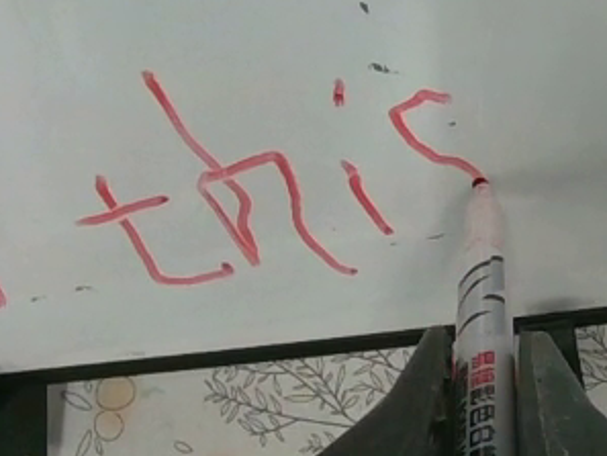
Operator: Is the spot at pixel column 589, row 301 further away from the camera than the spot at pixel column 595, row 90? Reply YES or NO.
Robot: YES
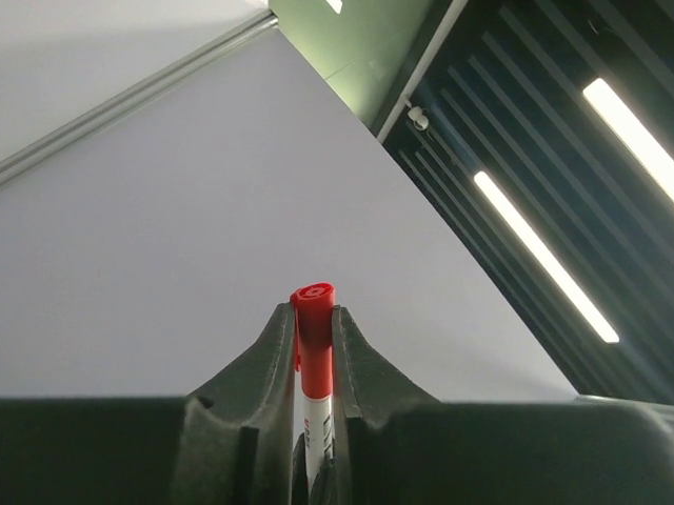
Operator: Is the spot at pixel column 558, row 287 further away from the camera than the spot at pixel column 576, row 40? Reply YES or NO.
Robot: YES
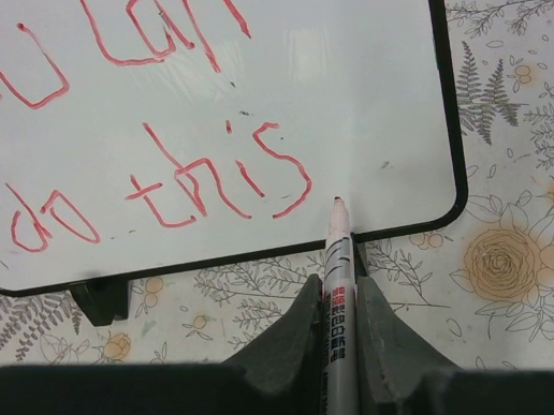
Operator: Is the spot at pixel column 120, row 226 further away from the camera than the spot at pixel column 538, row 251? Reply YES or NO.
Robot: YES
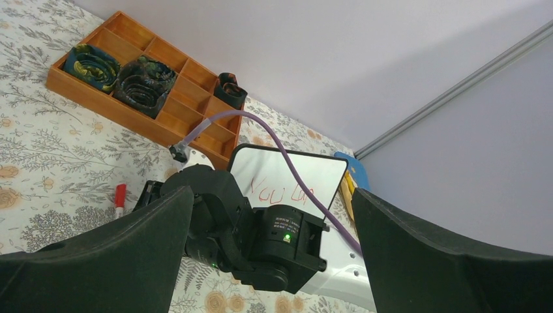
Operator: Is the spot at pixel column 20, row 223 further away from the camera than the spot at pixel column 501, row 99? Reply YES or NO.
Robot: NO
